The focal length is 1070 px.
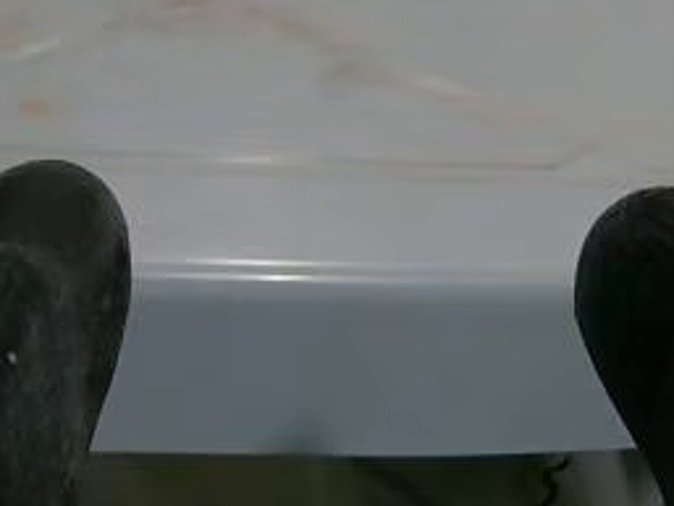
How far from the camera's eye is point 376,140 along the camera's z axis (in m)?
0.224

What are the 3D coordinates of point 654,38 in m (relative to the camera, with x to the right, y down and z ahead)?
(0.083, -0.057, 0.283)

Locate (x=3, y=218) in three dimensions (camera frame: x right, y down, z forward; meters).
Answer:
(-0.028, -0.003, 0.089)

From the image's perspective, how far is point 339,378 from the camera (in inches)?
8.08

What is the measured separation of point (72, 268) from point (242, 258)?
10.4cm

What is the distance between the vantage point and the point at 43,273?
7.9cm

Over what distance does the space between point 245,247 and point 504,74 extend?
96mm

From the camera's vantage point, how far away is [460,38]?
10.56 inches

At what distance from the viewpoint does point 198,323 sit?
0.636 feet

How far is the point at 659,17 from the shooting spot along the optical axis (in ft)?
0.962

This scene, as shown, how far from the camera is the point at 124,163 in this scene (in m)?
0.203

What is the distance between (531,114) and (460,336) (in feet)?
0.208

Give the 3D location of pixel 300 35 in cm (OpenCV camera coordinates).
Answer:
(-0.9, -5.3, 25.8)

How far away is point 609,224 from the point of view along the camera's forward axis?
0.104 m

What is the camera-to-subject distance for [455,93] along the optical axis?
0.805 feet

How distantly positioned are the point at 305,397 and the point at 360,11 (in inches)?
4.40
